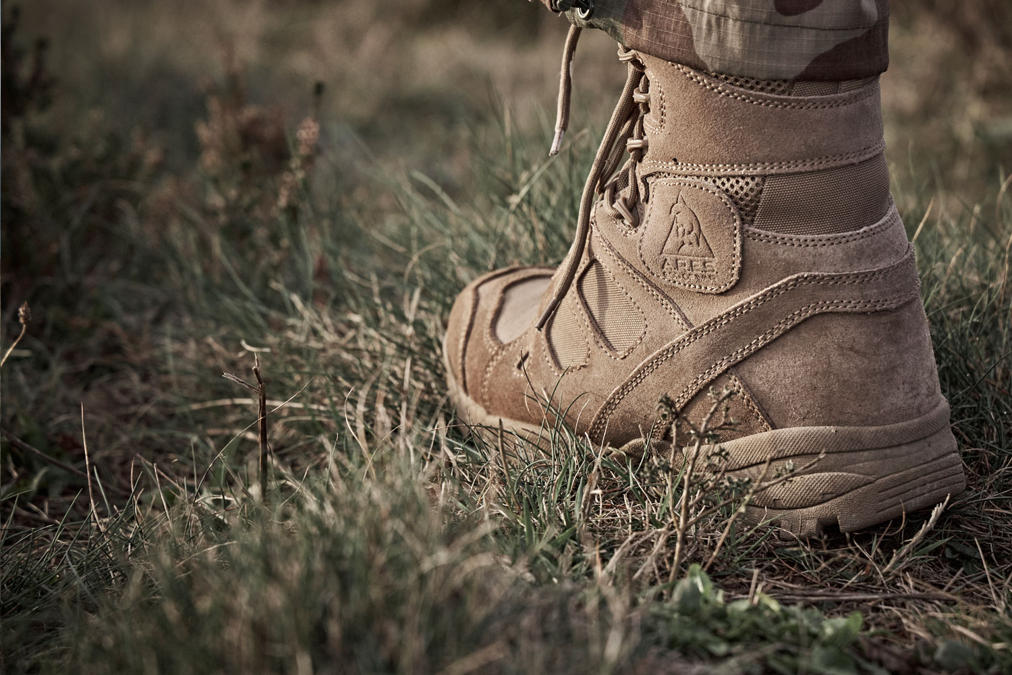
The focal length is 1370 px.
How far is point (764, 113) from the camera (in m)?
0.634
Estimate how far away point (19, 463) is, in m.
0.833
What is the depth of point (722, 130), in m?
0.641
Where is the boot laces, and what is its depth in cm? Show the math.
Pixel: (604, 160)
Endpoints: (544, 327), (623, 48)
Apparent span = √((623 − 544)² + (327 − 48)²) = 290 px
Real span ≈ 14.7 cm
Depth = focal length × real span ÷ apparent span = 1370 × 14.7 ÷ 290 = 69.4 cm
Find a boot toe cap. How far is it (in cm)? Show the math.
Pixel: (491, 319)
Endpoints: (447, 373), (533, 267)
Apparent span = √((533 − 447)² + (373 − 267)²) = 136 px
Real span ≈ 7.9 cm
Depth = focal length × real span ÷ apparent span = 1370 × 7.9 ÷ 136 = 79.6 cm
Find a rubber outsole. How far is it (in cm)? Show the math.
Pixel: (816, 464)
Endpoints: (459, 415), (961, 484)
Apparent span = √((961 − 459)² + (484 − 415)²) = 507 px
Real span ≈ 24.0 cm
Depth = focal length × real span ÷ apparent span = 1370 × 24.0 ÷ 507 = 64.9 cm
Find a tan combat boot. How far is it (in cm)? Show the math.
Pixel: (728, 301)
Endpoints: (578, 236), (946, 406)
Apparent span = √((946 − 578)² + (406 − 236)²) = 405 px
Real span ≈ 19.3 cm
Depth = focal length × real span ÷ apparent span = 1370 × 19.3 ÷ 405 = 65.3 cm
